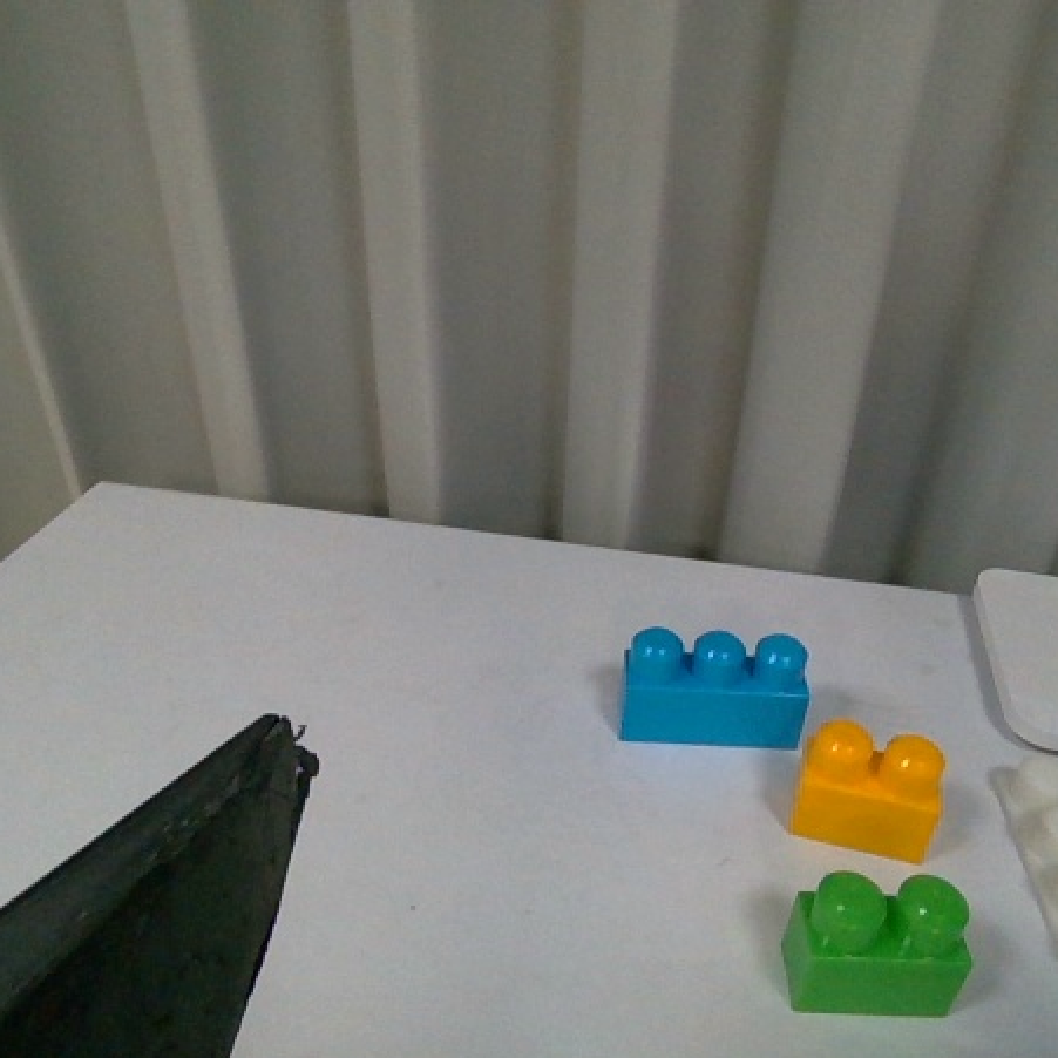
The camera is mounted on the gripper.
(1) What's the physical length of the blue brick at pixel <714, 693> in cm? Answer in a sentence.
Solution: The physical length of the blue brick at pixel <714, 693> comes to roughly 9.5cm.
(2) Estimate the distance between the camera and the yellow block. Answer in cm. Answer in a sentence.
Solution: The estimated depth of the yellow block from the camera is 43.4cm.
